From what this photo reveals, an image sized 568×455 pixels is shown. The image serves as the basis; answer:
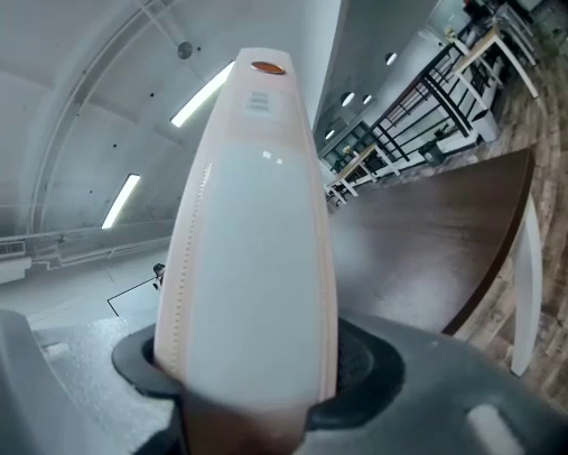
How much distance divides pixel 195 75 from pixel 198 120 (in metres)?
1.096

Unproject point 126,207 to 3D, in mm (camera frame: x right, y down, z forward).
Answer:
(-3923, -457, 3138)

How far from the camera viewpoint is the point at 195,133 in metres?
3.279

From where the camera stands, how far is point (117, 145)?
1840 millimetres

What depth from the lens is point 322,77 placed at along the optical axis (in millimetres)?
2474

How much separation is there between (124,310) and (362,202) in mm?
3325

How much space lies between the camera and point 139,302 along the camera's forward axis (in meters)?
2.154

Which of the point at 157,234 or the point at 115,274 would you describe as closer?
the point at 115,274

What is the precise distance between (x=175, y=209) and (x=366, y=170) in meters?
6.046

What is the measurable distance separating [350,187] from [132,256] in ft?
17.367

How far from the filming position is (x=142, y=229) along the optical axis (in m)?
3.820

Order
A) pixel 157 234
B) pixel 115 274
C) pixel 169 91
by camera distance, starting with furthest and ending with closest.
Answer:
pixel 157 234
pixel 115 274
pixel 169 91

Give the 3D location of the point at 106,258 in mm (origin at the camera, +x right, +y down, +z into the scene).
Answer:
(-4050, 799, 2658)

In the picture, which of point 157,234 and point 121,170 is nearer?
point 121,170

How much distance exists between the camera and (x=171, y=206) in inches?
196.84

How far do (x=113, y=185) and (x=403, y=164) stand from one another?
570.9cm

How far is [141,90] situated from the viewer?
1505 mm

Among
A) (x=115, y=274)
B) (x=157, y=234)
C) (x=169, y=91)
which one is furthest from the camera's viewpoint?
(x=157, y=234)

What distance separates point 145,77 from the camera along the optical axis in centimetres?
139.1

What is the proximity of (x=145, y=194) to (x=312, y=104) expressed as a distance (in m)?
4.724

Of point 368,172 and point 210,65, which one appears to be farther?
point 368,172

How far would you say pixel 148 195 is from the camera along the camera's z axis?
3.568 m

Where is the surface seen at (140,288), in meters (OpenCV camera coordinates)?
(-2.542, 1.166, 2.337)
